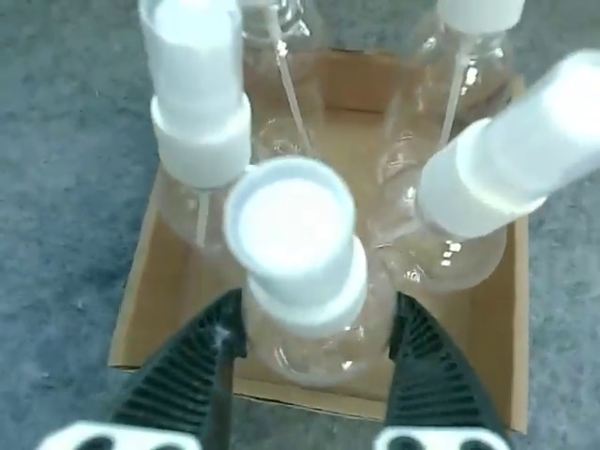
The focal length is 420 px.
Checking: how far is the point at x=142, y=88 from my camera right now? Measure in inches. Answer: The camera is 9.6 in from the point at x=142, y=88.
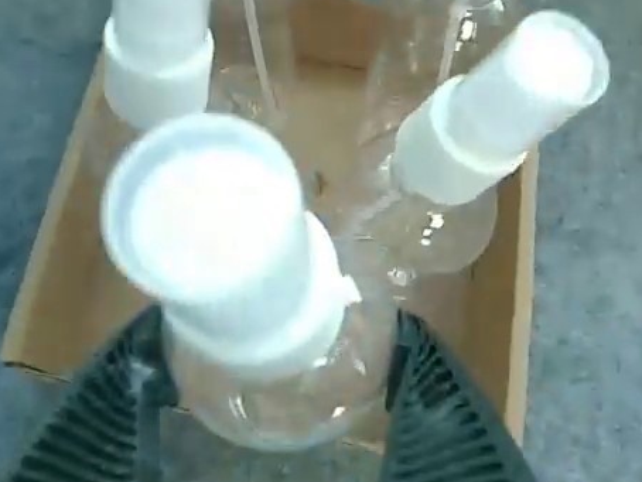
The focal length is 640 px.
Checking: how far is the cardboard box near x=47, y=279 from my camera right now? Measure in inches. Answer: The camera is 7.6 in from the cardboard box near x=47, y=279.
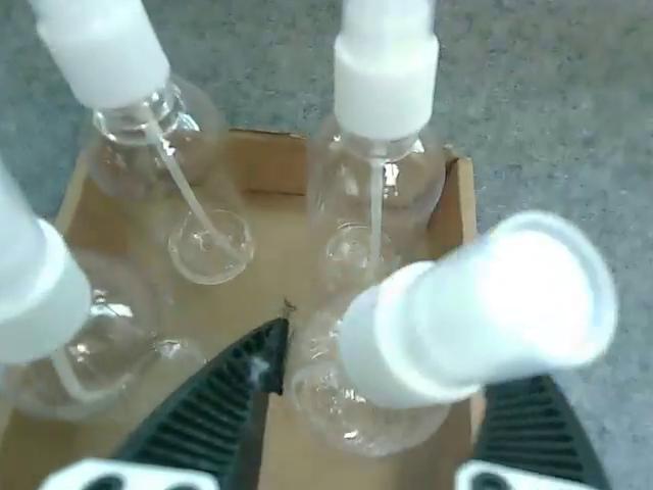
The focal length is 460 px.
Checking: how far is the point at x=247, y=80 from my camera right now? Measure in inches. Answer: The camera is 9.8 in from the point at x=247, y=80.
